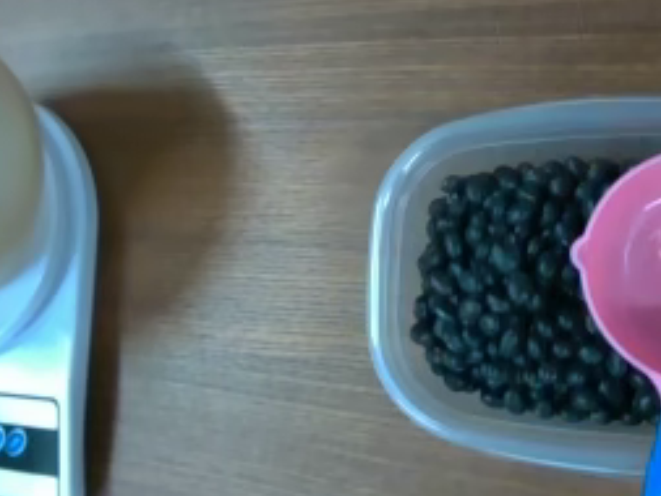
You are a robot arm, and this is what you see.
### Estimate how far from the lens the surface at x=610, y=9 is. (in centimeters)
35.8

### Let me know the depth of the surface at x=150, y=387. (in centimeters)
42.9

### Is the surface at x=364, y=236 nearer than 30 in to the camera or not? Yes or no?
Yes.

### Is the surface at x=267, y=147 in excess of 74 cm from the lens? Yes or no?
No.

